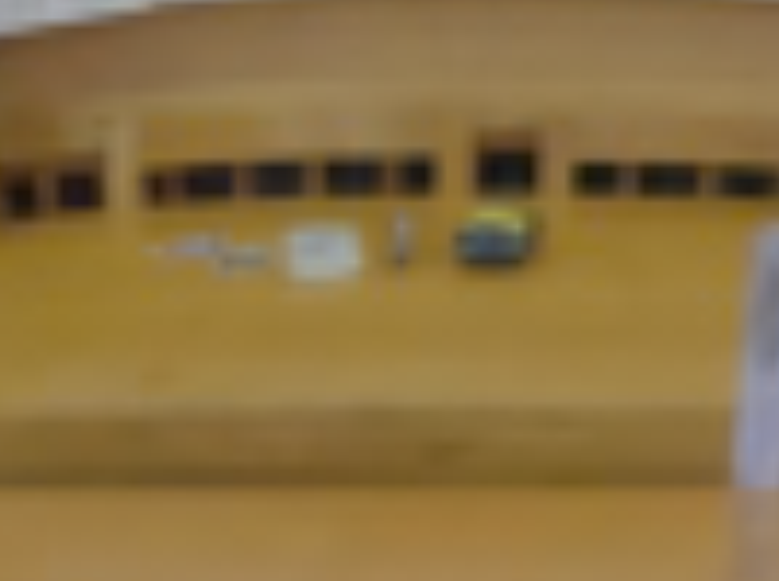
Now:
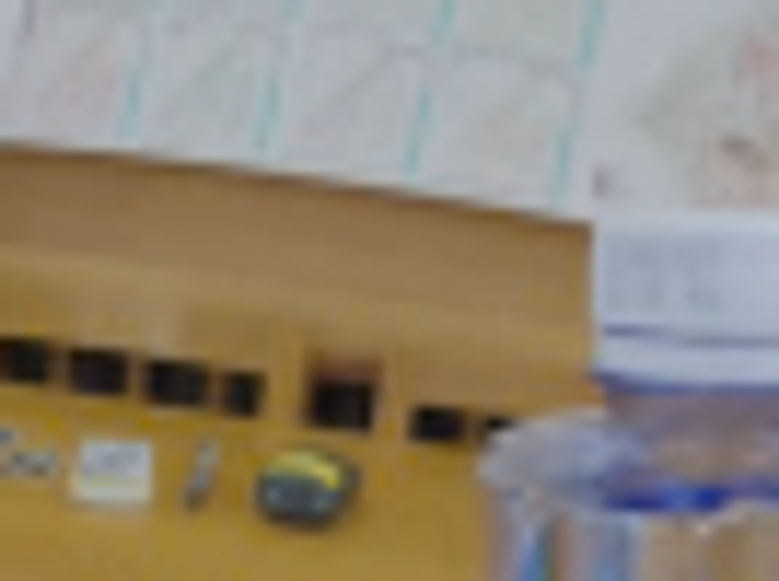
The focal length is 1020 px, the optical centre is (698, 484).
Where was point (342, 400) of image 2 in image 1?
[506, 168]
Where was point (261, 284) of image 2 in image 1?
[421, 81]
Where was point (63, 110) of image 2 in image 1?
out of view
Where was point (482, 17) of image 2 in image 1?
out of view
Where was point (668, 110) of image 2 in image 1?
out of view
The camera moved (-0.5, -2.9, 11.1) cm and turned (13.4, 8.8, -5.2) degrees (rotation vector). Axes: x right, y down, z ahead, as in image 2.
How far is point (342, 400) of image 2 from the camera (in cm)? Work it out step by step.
Match in image 1: (506, 168)
Lens distortion: too large to triangulate
Estimated depth ≈ 80.5 cm
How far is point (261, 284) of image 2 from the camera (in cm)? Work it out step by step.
Match in image 1: (421, 81)
Lens distortion: too large to triangulate
Estimated depth ≈ 77.2 cm
